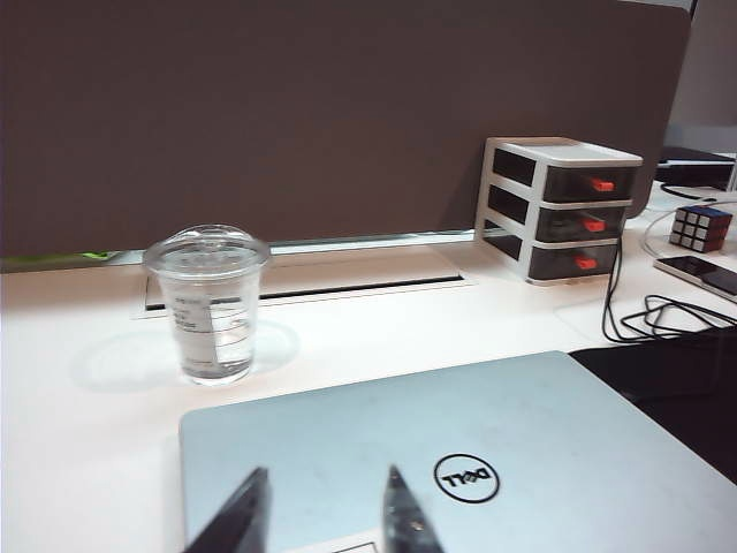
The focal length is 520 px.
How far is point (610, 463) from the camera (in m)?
0.338
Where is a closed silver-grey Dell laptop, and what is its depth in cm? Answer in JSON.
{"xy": [484, 451], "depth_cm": 34.0}
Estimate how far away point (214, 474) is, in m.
0.307
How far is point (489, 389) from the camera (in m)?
0.404
